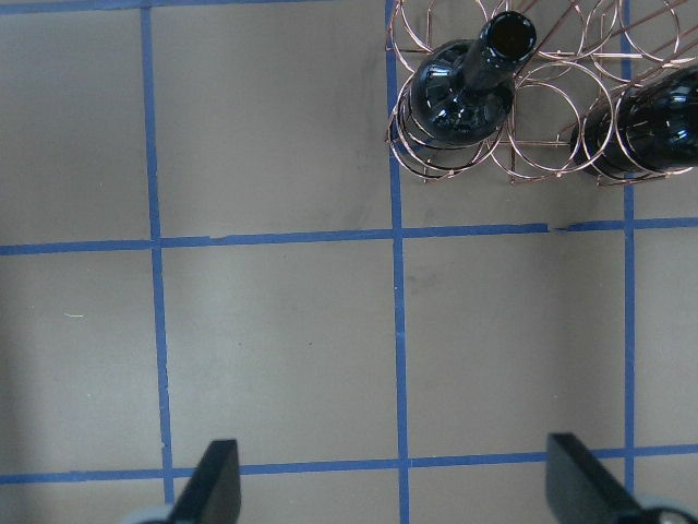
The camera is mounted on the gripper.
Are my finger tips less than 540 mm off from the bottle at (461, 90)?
yep
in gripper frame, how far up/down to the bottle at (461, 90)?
up: 152 mm
